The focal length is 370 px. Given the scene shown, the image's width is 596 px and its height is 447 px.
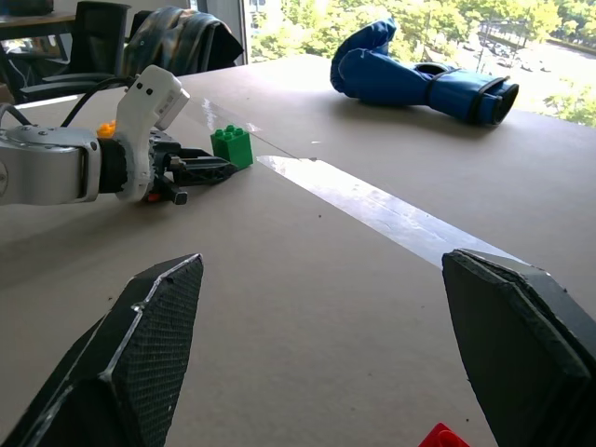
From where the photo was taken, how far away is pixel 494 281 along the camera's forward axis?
2.97 inches

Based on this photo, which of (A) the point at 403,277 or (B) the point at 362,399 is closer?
(B) the point at 362,399

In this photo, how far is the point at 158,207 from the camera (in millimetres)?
350

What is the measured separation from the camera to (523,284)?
0.072 m

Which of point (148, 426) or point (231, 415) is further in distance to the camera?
point (231, 415)

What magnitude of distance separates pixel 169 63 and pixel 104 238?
2.548 feet

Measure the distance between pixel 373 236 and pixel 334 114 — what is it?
30.3cm

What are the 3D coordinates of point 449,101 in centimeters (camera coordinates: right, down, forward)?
(21.7, -17.4, 50.4)

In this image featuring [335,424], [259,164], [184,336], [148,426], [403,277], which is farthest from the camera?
[259,164]

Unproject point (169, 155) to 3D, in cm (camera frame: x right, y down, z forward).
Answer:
(-11.7, -6.8, 34.9)

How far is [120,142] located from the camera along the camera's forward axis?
1.041 feet

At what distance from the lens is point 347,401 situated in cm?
19.3

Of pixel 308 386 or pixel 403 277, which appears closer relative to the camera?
pixel 308 386

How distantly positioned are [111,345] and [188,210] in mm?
293

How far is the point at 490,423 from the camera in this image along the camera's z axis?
0.076 m

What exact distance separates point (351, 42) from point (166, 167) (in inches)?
15.60

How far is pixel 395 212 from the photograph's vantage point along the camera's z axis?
336 millimetres

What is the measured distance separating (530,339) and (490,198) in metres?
0.326

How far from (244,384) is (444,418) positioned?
10.5 cm

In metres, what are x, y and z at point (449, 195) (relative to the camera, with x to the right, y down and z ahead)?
(0.153, -0.032, 0.357)

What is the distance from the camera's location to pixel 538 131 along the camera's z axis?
0.486 metres

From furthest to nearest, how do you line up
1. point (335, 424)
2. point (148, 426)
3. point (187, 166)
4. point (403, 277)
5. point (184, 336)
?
point (187, 166) > point (403, 277) > point (335, 424) > point (184, 336) > point (148, 426)

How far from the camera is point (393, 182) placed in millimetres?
381
